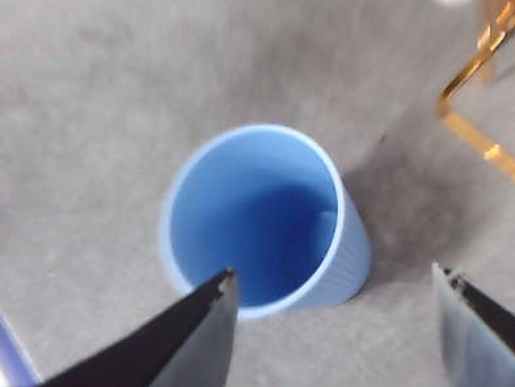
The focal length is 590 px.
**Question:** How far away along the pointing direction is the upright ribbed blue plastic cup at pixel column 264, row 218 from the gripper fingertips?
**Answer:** 17.3 cm

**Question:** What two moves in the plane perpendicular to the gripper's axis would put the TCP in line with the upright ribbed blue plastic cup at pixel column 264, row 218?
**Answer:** left by 4.4 cm and down by 6.8 cm

